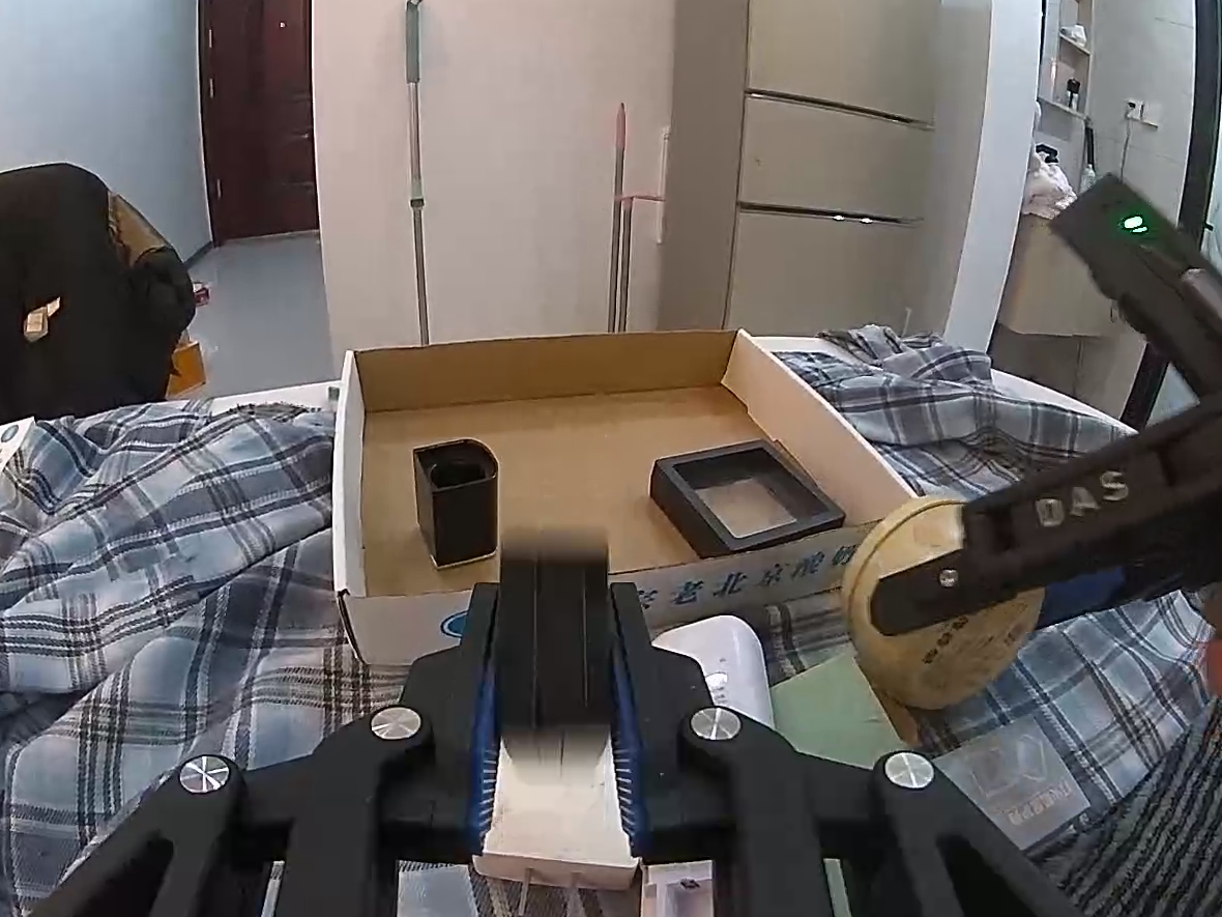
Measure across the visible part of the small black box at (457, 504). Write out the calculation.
Actual span ≈ 5.0 cm
Edge pixels: (454, 441), (461, 563)
Span in pixels = sqrt((461 - 454)^2 + (563 - 441)^2) = 122 px
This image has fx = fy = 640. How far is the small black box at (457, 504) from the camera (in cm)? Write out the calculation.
Distance from the camera = focal length * actual span / span in pixels = 640 * 5.0 / 122 = 26.2 cm
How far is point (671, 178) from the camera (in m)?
1.61
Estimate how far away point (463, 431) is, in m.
0.34
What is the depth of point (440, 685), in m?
0.08
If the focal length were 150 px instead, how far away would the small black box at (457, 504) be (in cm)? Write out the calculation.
Distance from the camera = focal length * actual span / span in pixels = 150 * 5.0 / 122 = 6.1 cm
